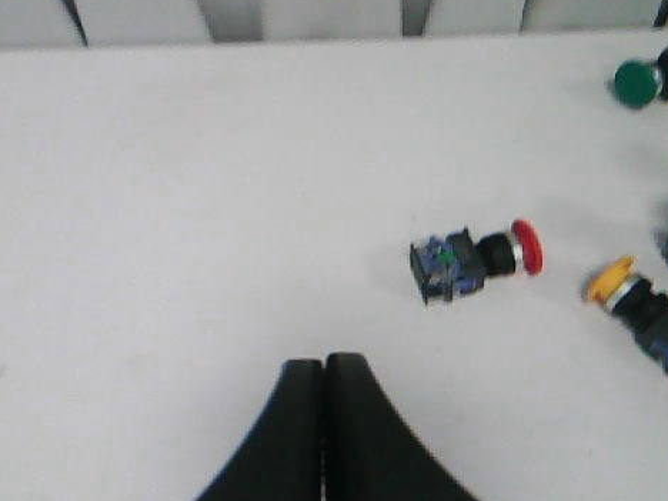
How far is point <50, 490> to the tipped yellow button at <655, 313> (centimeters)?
33.2 centimeters

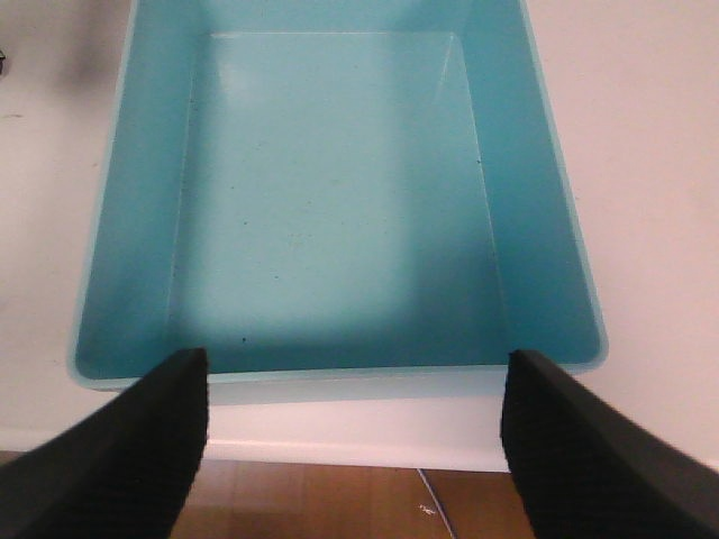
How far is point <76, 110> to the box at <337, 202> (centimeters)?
21.4 centimeters

